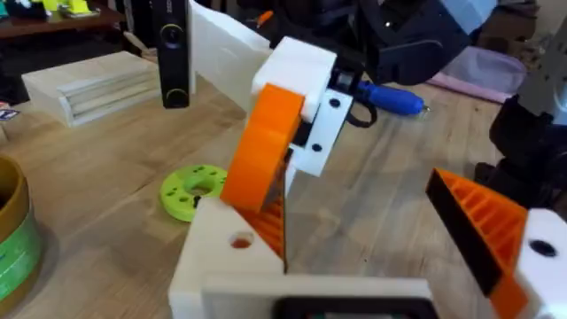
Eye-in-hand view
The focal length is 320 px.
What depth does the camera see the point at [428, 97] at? 73.5 centimeters
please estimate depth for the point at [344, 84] 20.8 centimeters
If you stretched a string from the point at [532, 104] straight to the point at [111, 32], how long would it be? 367.3 centimeters
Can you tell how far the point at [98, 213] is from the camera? 36.8 centimeters
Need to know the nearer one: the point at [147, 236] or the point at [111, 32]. The point at [147, 236]
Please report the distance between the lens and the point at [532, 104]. 34.0 centimeters
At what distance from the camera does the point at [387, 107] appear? 65.0 centimeters
